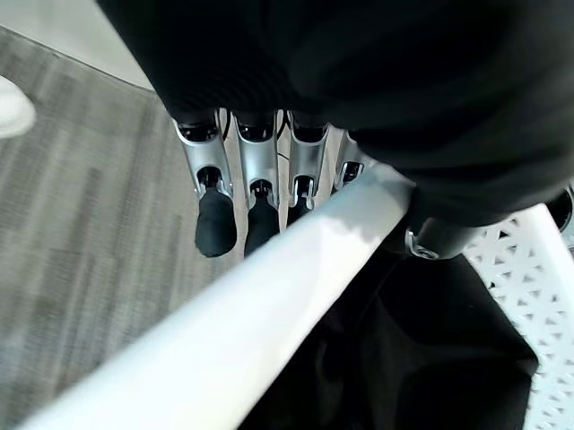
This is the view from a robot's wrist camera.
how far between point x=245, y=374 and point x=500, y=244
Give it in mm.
About 130 mm.
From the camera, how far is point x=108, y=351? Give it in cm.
About 56.4 cm.
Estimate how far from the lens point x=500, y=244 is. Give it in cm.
About 13.2 cm.
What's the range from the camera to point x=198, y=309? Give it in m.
About 0.063 m.
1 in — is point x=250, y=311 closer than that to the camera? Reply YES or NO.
NO.
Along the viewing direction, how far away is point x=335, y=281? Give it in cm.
About 8.1 cm.
